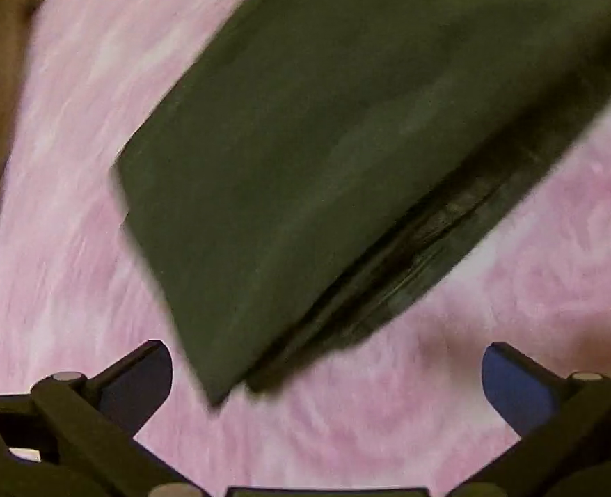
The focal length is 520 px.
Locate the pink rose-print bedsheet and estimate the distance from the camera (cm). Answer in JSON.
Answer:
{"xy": [73, 168], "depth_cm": 49.5}

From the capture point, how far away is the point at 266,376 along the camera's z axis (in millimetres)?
284

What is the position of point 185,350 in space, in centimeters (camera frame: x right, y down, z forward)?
(-6.3, 5.4, 26.9)

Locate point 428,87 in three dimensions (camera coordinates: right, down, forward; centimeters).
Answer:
(5.9, -7.8, 24.0)

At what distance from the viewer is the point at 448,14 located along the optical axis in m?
0.25

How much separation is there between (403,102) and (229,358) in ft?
0.49

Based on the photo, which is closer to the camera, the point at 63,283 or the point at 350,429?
the point at 350,429

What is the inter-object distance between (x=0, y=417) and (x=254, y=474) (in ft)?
0.69

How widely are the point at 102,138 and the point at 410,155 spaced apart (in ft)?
1.15

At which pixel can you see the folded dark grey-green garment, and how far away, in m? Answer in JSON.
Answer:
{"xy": [367, 112], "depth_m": 0.254}

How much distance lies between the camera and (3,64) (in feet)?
2.08

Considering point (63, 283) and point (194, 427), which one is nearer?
point (194, 427)

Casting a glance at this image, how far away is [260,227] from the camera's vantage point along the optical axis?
10.52 inches

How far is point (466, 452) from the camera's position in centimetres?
21.3

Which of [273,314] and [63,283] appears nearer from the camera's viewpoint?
[273,314]

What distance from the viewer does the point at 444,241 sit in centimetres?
24.8

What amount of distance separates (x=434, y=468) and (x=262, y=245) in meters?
0.14

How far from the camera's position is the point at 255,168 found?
0.28m

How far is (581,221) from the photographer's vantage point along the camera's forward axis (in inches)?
8.43
